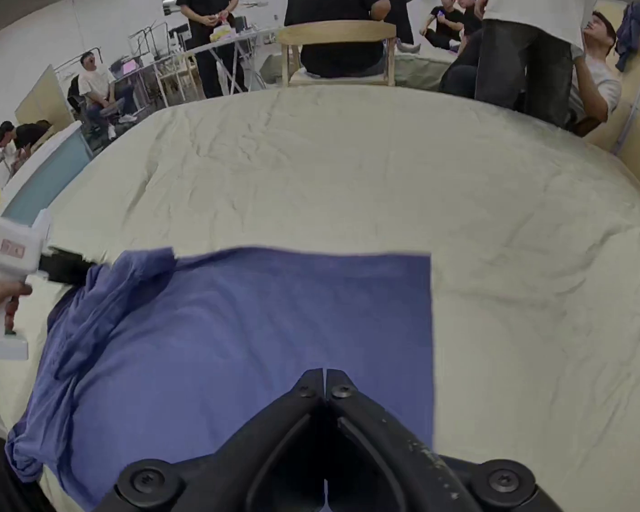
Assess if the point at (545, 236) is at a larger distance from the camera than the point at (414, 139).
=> no
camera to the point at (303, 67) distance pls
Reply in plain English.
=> That's 43.7 inches.
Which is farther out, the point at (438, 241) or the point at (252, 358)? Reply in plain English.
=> The point at (438, 241) is deeper.
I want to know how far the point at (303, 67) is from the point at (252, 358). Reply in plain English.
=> I get 54.9 inches.
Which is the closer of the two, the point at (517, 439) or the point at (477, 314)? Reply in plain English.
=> The point at (517, 439) is closer to the camera.
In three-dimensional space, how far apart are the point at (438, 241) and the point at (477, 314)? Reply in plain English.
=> 3.9 inches or so.
